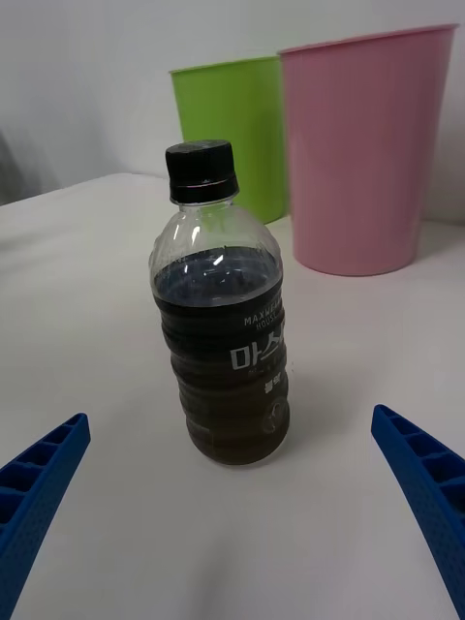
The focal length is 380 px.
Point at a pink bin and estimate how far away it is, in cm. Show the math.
Pixel: (360, 137)
Opposite edges: (368, 37), (382, 273)
Size in the image = sqrt((382 - 368)**2 + (273 - 37)**2) = 236 px
Real size ~ 21.7 cm
Depth = focal length * real size / size in the image = 380 * 21.7 / 236 = 34.9 cm
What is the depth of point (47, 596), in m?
0.19
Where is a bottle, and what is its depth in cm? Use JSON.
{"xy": [215, 283], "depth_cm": 17.1}
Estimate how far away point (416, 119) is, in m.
0.33
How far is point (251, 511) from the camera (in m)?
0.21
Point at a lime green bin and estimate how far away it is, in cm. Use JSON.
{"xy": [247, 107], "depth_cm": 49.5}
